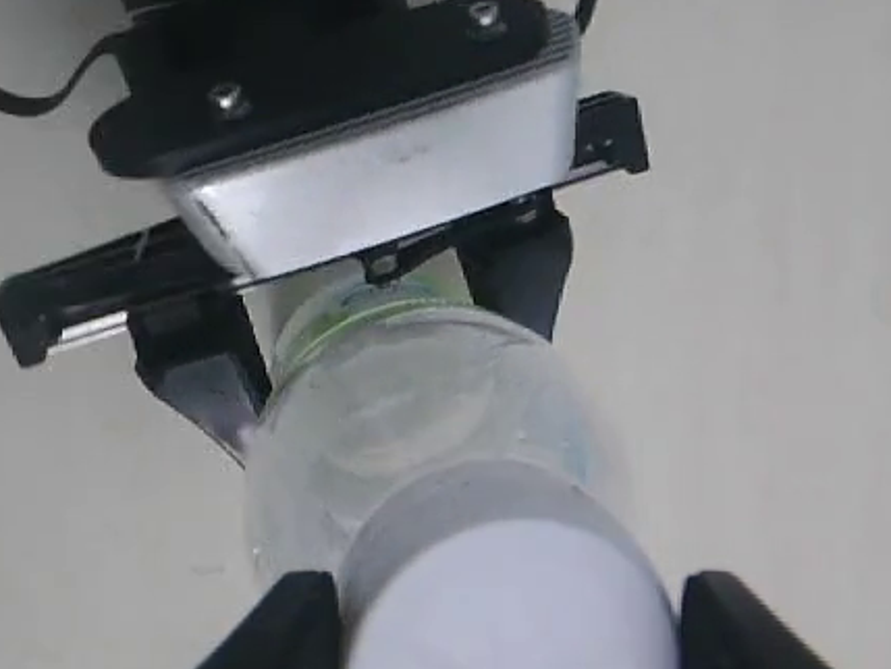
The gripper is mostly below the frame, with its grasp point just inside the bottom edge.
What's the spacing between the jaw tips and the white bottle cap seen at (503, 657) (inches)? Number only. 0.9
